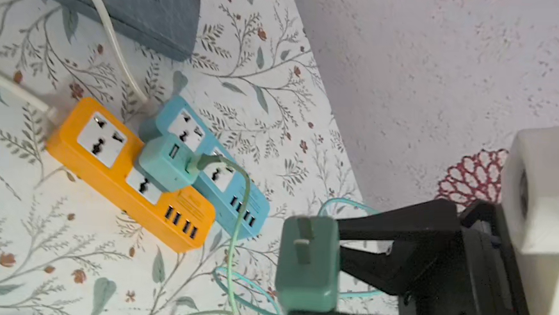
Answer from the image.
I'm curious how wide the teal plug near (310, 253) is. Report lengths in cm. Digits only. 3
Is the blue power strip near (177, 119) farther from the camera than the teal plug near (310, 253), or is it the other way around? blue power strip
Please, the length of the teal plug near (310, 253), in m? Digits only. 0.04
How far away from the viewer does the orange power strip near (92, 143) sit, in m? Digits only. 0.35
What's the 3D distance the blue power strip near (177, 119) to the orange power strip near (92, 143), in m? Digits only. 0.08
